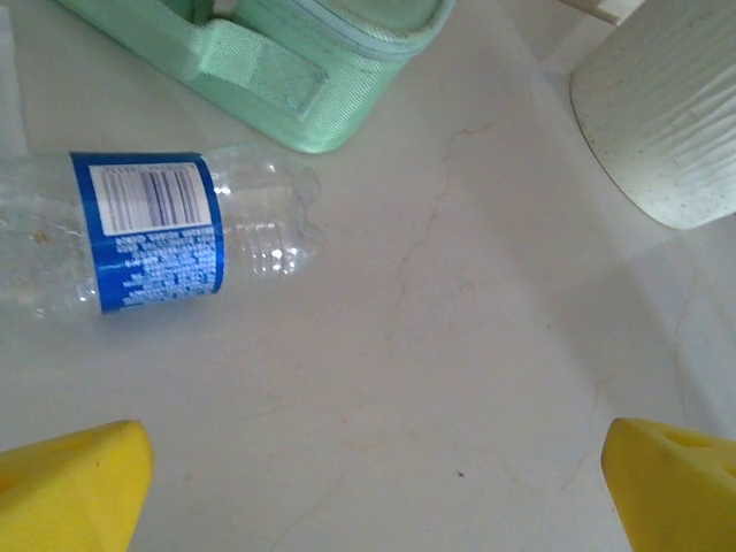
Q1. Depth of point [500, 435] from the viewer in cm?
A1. 25.4 centimetres

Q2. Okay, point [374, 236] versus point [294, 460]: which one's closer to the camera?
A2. Point [294, 460]

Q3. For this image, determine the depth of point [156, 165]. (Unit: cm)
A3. 15.3 centimetres

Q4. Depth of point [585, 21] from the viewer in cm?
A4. 57.3 centimetres

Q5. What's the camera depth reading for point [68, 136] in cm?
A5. 20.0 centimetres

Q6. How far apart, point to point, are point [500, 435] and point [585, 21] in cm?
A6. 56.2 centimetres

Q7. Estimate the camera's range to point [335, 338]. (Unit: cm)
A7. 22.7 centimetres

